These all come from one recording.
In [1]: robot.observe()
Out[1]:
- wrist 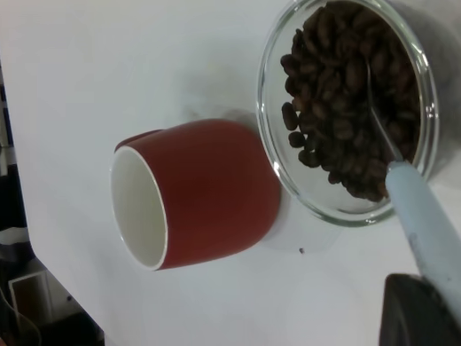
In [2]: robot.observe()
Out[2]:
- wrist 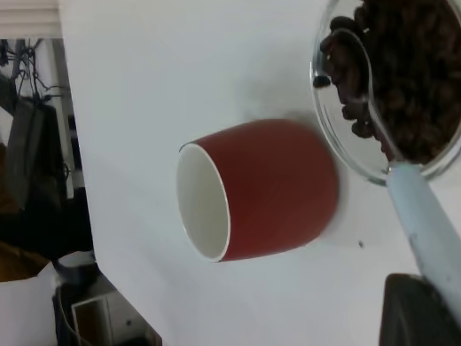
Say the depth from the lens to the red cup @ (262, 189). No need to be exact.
~33 centimetres
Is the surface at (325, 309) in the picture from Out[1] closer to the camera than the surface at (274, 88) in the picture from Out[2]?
Yes
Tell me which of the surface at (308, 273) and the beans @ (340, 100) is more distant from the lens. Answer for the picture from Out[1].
The surface at (308, 273)
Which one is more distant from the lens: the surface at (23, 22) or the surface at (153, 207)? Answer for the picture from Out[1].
The surface at (23, 22)
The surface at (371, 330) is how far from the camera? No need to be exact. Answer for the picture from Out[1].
~32 centimetres
